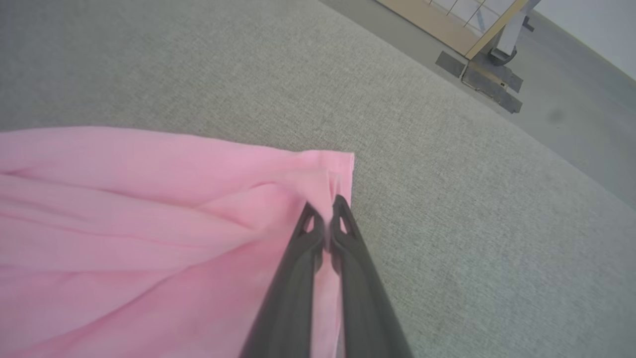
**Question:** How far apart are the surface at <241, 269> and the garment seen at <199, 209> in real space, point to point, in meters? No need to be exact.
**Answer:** 0.04 meters

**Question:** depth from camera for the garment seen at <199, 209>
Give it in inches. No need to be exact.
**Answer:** 5 inches

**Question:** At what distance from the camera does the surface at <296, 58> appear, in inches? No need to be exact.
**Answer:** 7 inches

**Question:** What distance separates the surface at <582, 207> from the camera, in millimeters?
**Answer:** 177 millimeters

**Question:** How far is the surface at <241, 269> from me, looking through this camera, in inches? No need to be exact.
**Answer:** 5 inches

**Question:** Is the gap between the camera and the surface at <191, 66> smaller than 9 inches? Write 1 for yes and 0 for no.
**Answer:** 1

